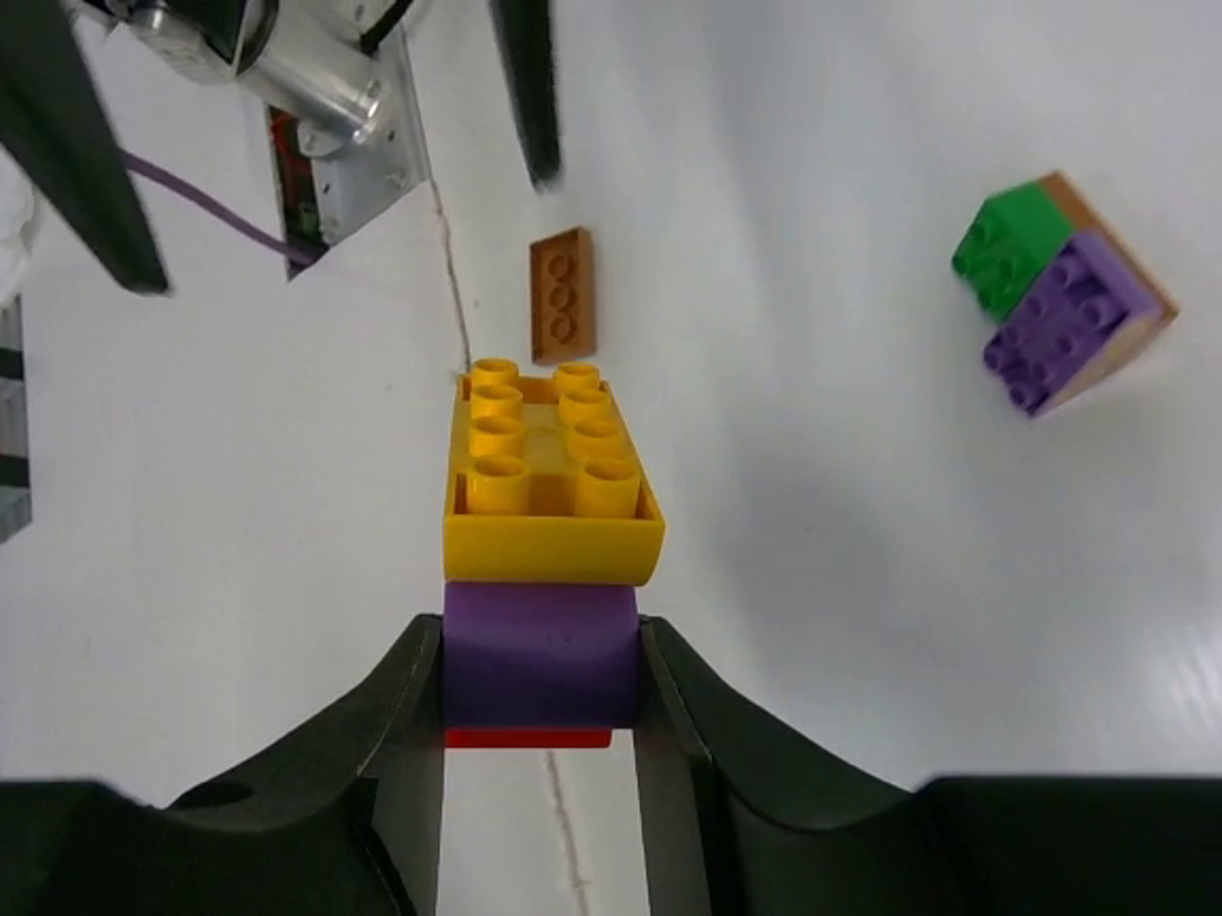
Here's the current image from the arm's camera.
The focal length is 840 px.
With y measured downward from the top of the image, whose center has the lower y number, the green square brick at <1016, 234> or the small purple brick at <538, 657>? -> The green square brick.
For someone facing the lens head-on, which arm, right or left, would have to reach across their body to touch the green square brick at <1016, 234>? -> Right.
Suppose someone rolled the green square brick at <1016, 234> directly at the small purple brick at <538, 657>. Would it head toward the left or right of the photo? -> Left.
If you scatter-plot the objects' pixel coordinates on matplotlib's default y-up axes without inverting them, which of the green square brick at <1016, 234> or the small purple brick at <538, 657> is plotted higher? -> The small purple brick.
